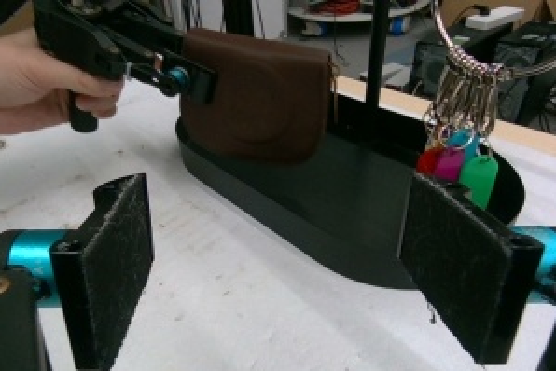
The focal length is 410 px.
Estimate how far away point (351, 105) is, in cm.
37.3
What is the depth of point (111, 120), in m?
0.467
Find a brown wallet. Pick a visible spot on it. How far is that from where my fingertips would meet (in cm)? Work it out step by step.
Where the fingertips would meet: pixel (276, 246), depth ≈ 11.2 cm
Brown wallet: pixel (260, 123), depth ≈ 28.4 cm
Forward = object depth - fingertip depth = 28.4 - 11.2 = 17.2 cm
Right of the fingertips ≈ 0.2 cm
Down from the fingertips ≈ -7.6 cm
Straight-line distance = sqrt(forward^2 + right^2 + down^2) = sqrt(17.2^2 + 0.2^2 + (-7.6)^2) = 18.8 cm
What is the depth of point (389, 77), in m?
1.691
